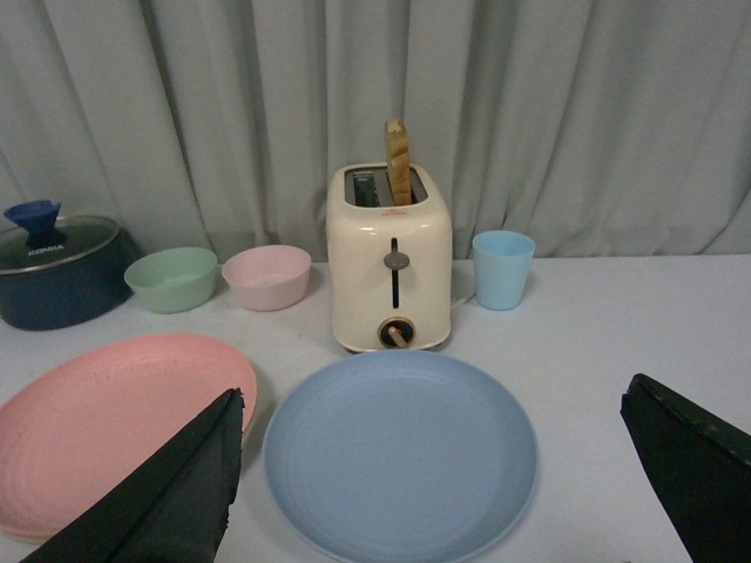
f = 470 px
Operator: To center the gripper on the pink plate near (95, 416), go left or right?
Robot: left
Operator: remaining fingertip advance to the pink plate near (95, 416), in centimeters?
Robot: around 24.3 cm
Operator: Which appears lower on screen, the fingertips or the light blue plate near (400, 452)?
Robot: the light blue plate near (400, 452)
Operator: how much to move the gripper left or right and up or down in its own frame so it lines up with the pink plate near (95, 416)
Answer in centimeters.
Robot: left by 27.5 cm, down by 25.8 cm
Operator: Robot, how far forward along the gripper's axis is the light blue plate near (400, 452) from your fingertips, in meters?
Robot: around 0.198 m
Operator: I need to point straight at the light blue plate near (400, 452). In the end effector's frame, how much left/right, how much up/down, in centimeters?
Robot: right by 1.2 cm, down by 25.1 cm
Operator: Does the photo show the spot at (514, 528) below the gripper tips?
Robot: yes
